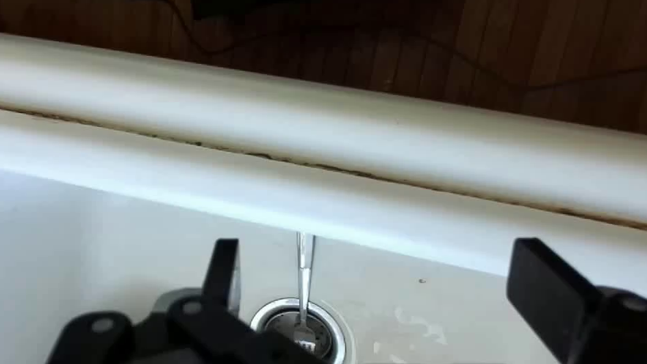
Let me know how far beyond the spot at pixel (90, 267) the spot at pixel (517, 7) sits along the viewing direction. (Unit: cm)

61.5

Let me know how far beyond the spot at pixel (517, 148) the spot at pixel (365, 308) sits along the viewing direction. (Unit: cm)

22.6

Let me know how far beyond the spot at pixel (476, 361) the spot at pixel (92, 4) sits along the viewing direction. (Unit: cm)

78.2

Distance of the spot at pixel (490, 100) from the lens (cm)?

121.8

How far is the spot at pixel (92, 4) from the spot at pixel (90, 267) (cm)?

100.6

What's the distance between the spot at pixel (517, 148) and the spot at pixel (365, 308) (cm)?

28.4

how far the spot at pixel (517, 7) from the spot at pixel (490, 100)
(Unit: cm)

20.8

